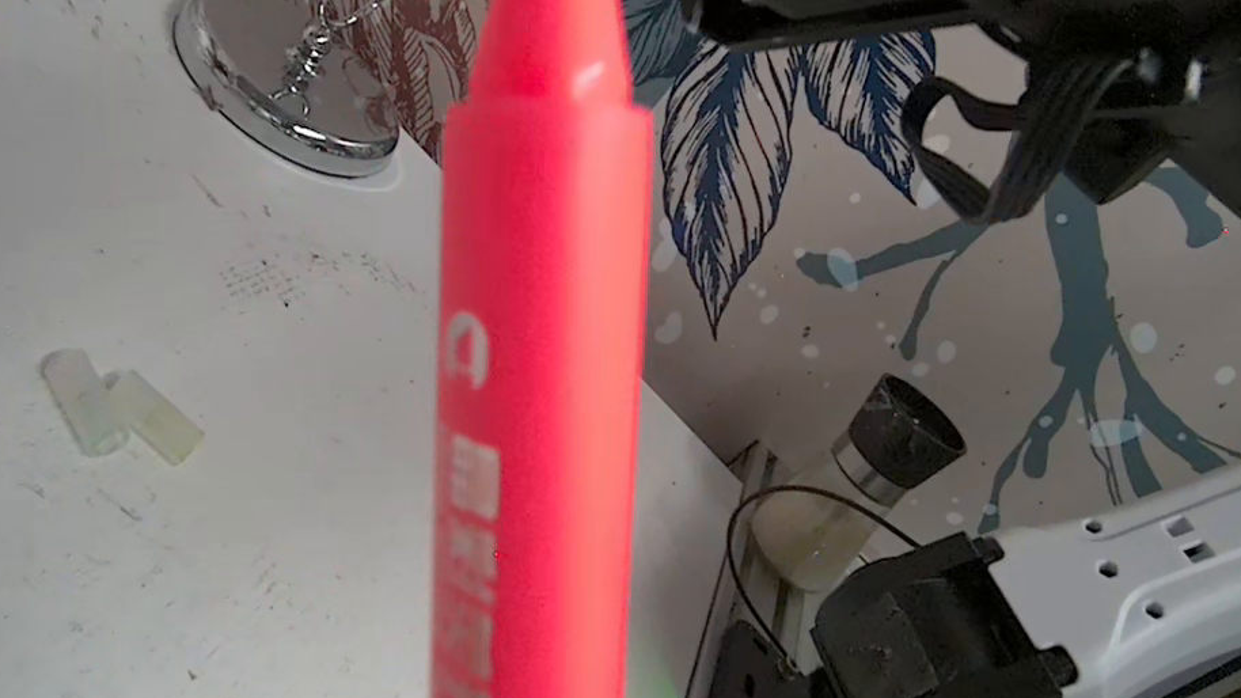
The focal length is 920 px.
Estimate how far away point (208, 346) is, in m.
0.40
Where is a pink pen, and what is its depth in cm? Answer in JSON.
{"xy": [553, 140], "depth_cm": 5.8}
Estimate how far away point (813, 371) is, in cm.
66.9
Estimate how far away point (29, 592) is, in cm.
28.2
